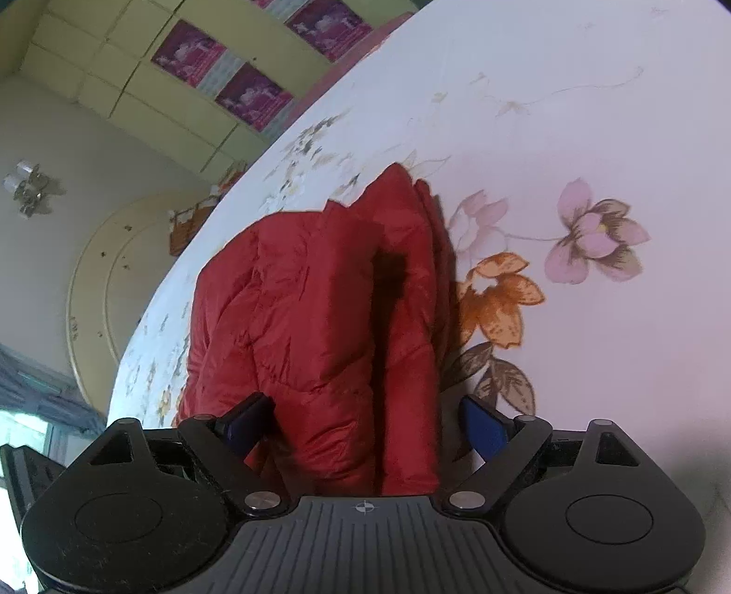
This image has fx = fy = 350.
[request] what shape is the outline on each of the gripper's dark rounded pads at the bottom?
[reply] an oval
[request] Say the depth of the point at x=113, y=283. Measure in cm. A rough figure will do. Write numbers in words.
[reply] one hundred forty-three centimetres
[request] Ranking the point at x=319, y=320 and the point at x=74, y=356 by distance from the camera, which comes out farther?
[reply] the point at x=74, y=356
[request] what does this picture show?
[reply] a gripper is holding or pressing on a crumpled dark red piece of fabric on a pale sheet with a flower print.
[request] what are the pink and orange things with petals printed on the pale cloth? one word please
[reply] flowers
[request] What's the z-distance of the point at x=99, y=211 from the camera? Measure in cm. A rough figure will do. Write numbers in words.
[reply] one hundred fifty-five centimetres
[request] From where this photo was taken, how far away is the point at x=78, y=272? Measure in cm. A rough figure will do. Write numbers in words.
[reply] one hundred twenty-eight centimetres
